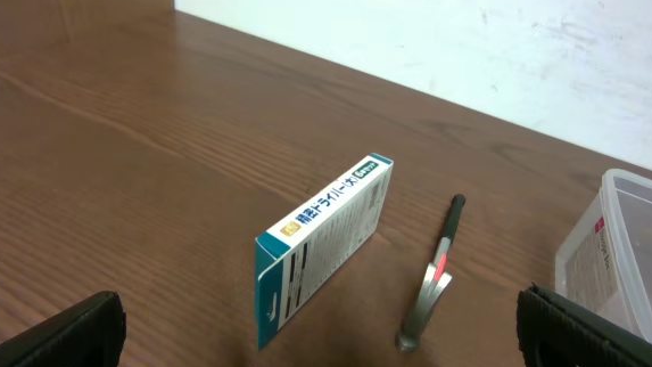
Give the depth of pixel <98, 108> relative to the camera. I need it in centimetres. 41.0 centimetres
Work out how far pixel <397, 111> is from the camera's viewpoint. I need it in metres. 0.532 metres
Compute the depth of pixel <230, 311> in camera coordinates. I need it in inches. 10.1 inches
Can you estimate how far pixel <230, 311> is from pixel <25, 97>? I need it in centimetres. 35.0 centimetres
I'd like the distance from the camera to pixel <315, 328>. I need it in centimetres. 25.8 centimetres
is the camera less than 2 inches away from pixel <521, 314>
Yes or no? No
